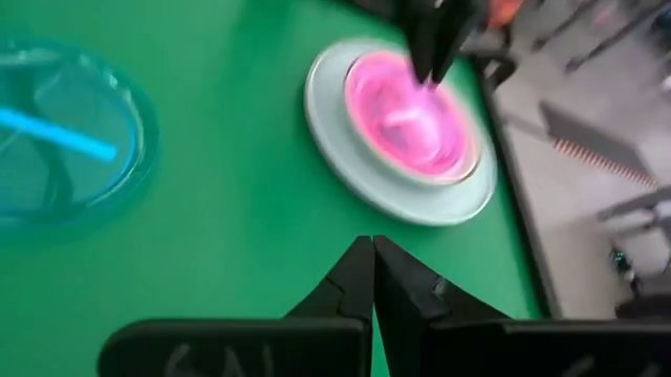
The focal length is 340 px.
Distance from point [243, 132] to point [556, 96]? (in centimetres) Reply in plain English.
Answer: approx 314.4 centimeters
Distance from point [430, 230] to point [571, 115]? (in centimetres) Reply in plain English.
Answer: approx 301.4 centimeters
Distance from point [194, 181] to point [265, 172]? (in centimetres) Reply in plain English.
Answer: approx 6.5 centimeters
I'd like the distance from the camera to point [194, 181]. (in centimetres) Reply in plain English.
Answer: The camera is 29.0 centimeters from point [194, 181].
